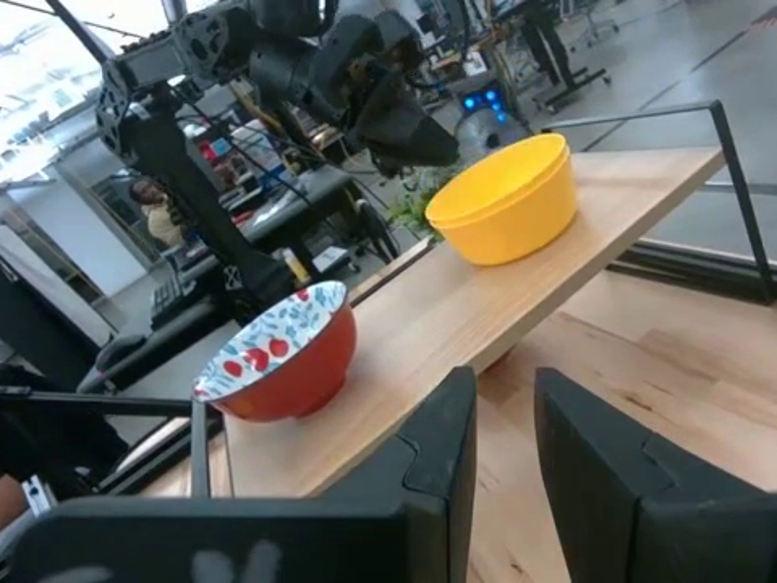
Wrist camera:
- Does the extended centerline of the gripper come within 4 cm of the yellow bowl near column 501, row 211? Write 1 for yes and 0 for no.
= 1
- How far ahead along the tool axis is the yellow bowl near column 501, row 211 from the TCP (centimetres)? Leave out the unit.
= 25.9
